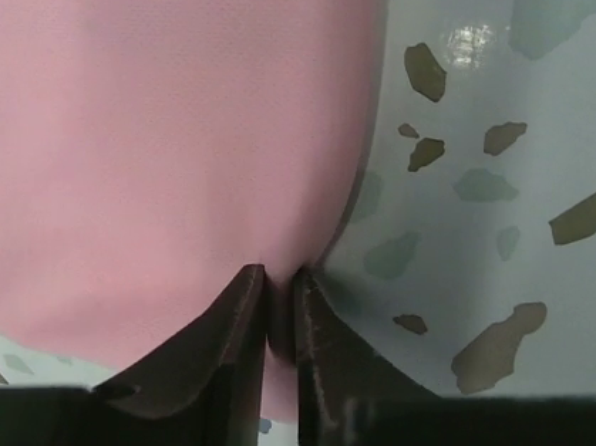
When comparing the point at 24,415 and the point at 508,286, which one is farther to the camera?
the point at 508,286

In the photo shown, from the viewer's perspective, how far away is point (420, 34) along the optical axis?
123 mm

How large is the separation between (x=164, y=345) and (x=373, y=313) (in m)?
0.07

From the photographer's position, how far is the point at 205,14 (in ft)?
0.45

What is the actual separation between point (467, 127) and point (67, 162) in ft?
0.38

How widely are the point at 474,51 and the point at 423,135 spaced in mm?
22

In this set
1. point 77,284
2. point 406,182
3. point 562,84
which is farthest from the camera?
point 77,284

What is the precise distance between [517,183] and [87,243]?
126mm

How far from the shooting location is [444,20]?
0.394 ft

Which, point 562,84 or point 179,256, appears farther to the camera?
point 179,256

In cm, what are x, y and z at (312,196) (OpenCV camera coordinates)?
(0.4, -0.7, 13.9)

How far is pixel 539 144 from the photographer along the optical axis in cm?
11.9

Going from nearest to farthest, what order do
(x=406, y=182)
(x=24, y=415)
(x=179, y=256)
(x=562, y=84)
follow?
(x=24, y=415) < (x=562, y=84) < (x=406, y=182) < (x=179, y=256)

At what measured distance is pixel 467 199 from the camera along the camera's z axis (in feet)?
0.42

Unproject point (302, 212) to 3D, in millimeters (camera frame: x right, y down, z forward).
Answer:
(1, -3, 141)

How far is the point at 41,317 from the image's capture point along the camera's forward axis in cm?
19.4

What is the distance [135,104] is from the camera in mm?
152

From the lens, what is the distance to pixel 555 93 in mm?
115

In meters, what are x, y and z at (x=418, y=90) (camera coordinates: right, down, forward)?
(0.028, -0.031, 0.126)

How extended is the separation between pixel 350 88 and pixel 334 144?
1.4cm

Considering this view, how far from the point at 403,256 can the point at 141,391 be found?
82mm

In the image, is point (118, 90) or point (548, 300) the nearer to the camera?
point (548, 300)

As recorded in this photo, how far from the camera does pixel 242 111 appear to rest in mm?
140
